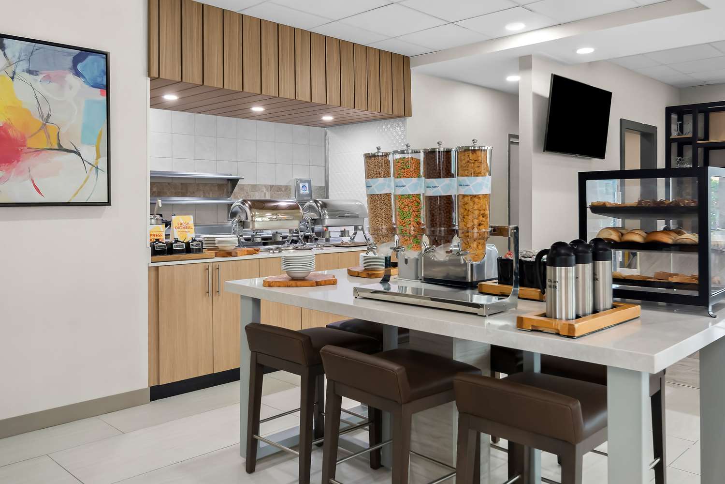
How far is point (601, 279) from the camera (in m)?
2.000
